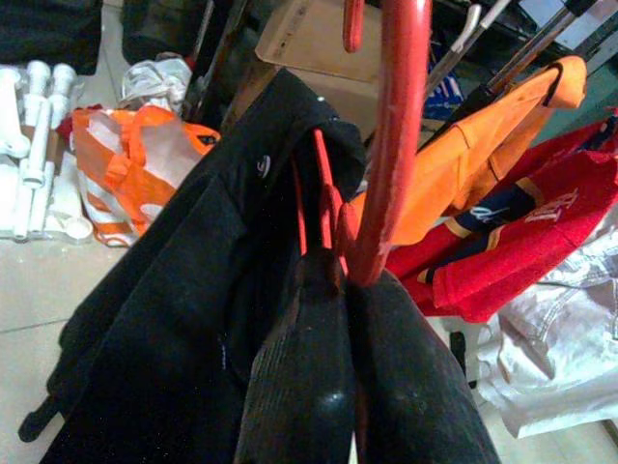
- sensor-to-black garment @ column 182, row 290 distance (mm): 158
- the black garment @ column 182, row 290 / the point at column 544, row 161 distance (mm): 675
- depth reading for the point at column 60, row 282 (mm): 795
